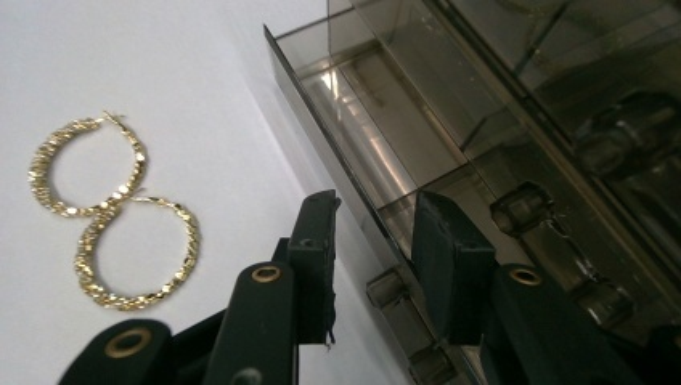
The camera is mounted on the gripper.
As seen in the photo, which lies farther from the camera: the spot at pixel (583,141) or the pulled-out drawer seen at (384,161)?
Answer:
pulled-out drawer seen at (384,161)
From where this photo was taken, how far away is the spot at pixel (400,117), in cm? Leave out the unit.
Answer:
14.9
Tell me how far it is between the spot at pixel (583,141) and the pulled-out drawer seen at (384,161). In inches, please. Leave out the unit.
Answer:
3.5
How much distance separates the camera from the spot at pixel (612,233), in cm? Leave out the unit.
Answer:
6.5
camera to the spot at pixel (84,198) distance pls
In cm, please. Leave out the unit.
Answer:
13.7
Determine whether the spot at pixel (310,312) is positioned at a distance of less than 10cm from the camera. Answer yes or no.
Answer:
Yes
